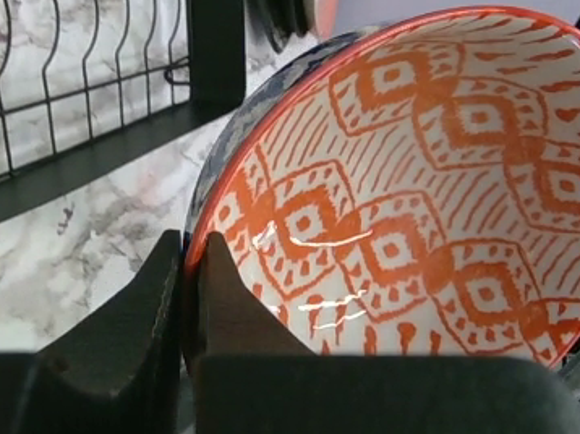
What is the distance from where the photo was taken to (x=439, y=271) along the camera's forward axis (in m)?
0.194

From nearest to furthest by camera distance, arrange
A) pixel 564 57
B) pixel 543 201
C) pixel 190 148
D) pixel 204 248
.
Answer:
pixel 204 248
pixel 564 57
pixel 543 201
pixel 190 148

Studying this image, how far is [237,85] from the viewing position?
485 mm

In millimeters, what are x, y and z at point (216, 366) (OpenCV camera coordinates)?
(-4, 8, 36)

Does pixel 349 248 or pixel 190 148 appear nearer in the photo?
pixel 349 248

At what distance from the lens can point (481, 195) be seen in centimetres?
18.7

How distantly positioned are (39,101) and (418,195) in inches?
10.82

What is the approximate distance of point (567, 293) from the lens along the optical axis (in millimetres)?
184

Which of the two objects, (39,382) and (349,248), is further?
(349,248)

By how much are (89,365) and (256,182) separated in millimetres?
97

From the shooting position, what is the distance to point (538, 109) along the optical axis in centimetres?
16.7

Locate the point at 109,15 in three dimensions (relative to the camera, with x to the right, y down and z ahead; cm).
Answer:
(-12.7, -14.2, 42.7)

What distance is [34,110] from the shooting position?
372 millimetres

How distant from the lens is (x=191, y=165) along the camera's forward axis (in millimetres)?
570

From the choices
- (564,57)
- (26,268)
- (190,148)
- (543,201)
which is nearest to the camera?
(564,57)

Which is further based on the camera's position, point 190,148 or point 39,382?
point 190,148

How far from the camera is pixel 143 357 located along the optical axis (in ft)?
0.253

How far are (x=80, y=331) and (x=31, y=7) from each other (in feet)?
1.081

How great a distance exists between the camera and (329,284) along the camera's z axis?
0.188 m

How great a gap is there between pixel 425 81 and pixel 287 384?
14.2 cm

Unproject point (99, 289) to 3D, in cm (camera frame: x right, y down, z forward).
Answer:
(-14.1, 5.3, 46.2)

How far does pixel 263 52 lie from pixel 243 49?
0.220 meters

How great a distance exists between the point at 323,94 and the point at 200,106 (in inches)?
13.54
